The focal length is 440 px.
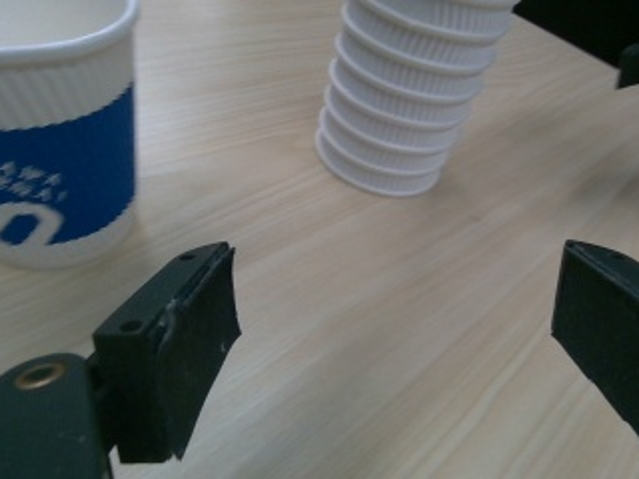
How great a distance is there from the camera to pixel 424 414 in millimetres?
160

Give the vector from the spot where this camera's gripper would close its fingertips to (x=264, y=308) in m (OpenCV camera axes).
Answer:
(-0.041, 0.021, 0.068)

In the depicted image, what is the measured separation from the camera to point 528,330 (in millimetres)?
195

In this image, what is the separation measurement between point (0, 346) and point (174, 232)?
0.241 feet

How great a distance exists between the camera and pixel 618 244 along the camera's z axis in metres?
0.25

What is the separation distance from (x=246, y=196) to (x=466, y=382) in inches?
5.30

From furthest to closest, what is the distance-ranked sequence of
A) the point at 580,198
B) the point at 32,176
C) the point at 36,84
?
the point at 580,198, the point at 32,176, the point at 36,84

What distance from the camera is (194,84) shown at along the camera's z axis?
282 mm

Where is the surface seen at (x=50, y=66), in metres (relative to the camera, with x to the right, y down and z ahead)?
(-0.069, -0.044, 0.117)

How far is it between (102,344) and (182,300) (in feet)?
0.05

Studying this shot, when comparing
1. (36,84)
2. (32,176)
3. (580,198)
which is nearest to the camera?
(36,84)

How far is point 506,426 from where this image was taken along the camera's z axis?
161 millimetres

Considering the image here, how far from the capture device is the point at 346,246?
0.21 m

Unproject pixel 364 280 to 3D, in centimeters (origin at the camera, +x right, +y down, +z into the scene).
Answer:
(2.1, 1.9, 19.9)

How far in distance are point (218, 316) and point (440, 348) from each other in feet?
0.39

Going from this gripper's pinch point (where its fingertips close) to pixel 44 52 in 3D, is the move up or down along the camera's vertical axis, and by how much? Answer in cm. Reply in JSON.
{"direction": "up", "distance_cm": 5.4}

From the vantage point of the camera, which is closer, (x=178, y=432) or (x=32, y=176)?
(x=178, y=432)

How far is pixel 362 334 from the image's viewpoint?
0.587 ft

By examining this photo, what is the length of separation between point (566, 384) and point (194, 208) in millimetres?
185

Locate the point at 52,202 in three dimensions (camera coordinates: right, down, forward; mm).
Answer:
(-88, -12, 150)

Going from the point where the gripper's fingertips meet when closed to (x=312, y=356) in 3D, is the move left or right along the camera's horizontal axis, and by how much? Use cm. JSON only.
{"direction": "left", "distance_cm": 2.1}

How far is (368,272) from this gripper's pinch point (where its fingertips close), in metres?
0.09

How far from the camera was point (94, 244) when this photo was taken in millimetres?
179

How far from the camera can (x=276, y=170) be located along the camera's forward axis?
0.24 metres

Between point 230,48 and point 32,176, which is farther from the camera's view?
point 230,48

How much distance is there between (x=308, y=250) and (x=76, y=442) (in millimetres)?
156

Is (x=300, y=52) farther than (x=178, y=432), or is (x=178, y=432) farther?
(x=300, y=52)
